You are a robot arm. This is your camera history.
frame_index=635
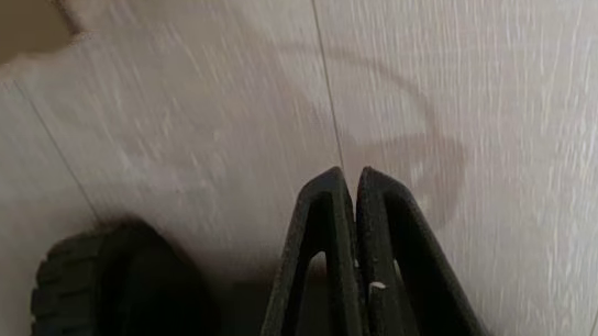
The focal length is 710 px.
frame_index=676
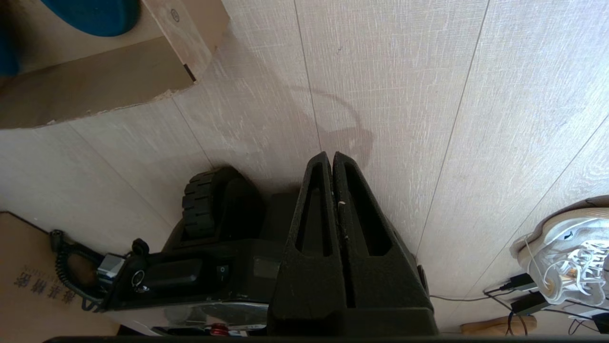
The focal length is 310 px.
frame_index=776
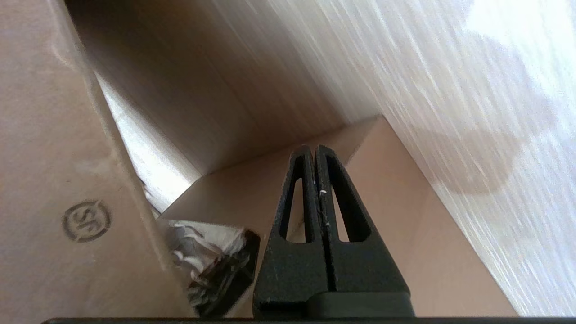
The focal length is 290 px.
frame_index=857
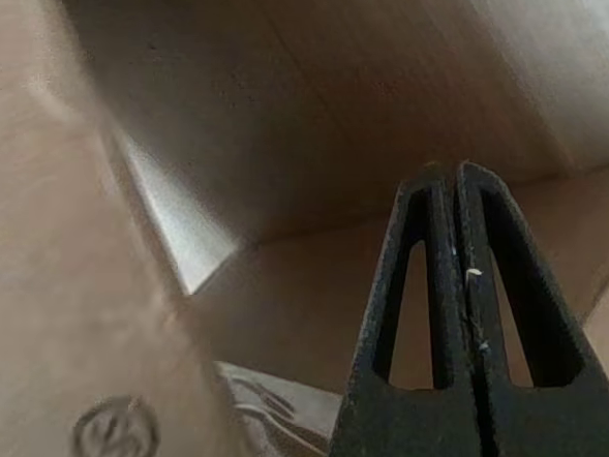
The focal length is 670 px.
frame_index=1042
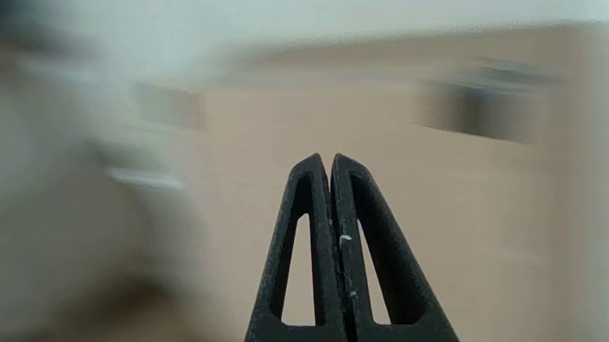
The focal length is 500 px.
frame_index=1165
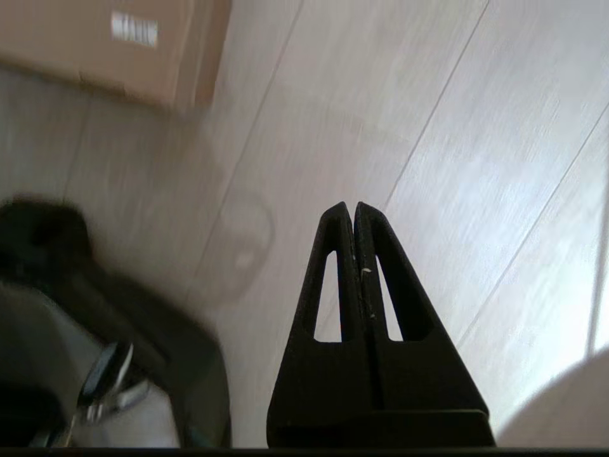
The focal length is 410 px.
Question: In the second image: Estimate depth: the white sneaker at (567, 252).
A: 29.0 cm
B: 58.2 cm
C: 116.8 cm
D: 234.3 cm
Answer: B

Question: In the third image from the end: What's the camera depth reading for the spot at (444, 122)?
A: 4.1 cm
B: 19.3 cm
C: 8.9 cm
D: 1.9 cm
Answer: B

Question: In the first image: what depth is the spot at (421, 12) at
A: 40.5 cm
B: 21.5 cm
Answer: A

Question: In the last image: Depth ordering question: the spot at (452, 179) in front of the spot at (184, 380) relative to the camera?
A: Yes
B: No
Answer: B

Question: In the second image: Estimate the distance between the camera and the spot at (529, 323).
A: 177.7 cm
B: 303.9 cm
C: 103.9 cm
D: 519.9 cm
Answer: C

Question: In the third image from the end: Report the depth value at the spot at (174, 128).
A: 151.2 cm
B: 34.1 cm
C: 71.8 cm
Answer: B

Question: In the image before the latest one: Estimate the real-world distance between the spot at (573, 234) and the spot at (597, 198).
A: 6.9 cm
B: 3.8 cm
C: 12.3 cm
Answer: B

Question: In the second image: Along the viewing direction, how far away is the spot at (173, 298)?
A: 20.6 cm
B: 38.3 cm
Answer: B

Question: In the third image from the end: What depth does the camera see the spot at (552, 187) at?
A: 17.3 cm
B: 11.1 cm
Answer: A

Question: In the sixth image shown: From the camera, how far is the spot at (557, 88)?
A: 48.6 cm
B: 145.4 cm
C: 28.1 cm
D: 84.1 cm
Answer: A

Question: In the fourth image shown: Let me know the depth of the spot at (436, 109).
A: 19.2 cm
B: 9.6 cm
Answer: A

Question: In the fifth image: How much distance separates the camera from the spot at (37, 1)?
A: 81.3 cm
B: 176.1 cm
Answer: A

